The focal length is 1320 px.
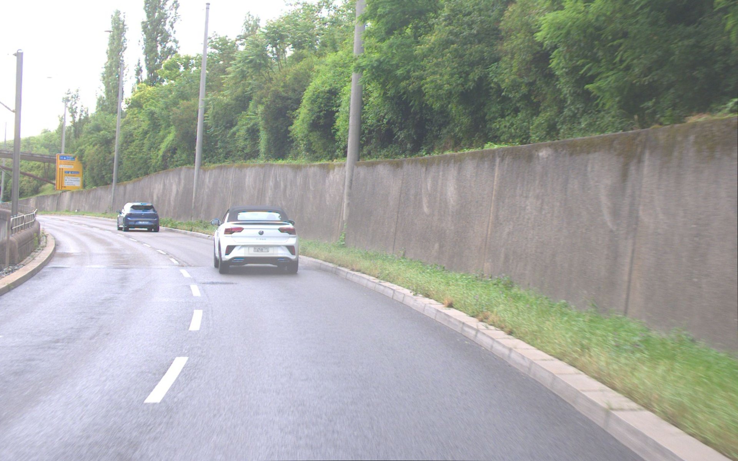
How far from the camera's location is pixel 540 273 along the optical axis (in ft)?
62.0

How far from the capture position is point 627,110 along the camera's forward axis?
20.5 metres

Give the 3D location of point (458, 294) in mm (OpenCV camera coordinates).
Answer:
(1334, 987, 19037)

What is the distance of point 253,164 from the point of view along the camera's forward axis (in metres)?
58.5

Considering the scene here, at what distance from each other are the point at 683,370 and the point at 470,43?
19.6m

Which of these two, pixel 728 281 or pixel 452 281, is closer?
pixel 728 281

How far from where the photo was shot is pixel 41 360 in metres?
13.1

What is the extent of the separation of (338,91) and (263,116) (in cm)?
2001

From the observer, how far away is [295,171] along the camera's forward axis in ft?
162

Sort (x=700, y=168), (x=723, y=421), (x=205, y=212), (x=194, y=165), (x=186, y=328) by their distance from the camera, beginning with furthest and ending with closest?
1. (x=194, y=165)
2. (x=205, y=212)
3. (x=186, y=328)
4. (x=700, y=168)
5. (x=723, y=421)

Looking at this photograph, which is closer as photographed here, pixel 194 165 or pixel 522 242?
pixel 522 242

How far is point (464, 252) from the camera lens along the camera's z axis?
80.7 feet

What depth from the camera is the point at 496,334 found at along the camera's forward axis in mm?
14647

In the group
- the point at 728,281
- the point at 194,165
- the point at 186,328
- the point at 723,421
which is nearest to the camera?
the point at 723,421

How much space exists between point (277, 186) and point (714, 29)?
35.9 meters

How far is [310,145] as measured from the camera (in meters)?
55.0

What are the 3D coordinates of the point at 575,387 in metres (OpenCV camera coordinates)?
(1.66, 1.28, 10.49)

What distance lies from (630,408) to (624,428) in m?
0.47

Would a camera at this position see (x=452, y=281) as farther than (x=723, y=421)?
Yes

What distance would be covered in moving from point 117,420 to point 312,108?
3907 cm

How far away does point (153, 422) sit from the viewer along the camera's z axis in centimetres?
963

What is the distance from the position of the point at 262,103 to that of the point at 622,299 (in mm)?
51974

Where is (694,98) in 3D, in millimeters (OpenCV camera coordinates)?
(4514, -1747, 18112)
